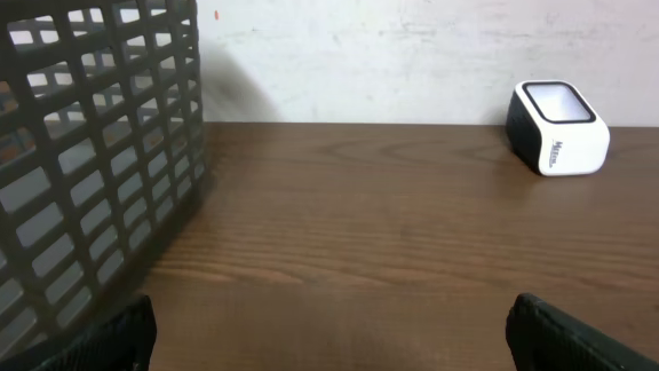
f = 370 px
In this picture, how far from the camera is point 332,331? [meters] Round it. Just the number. 0.28
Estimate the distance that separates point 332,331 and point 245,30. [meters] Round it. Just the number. 0.43
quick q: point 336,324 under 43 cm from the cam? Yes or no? yes
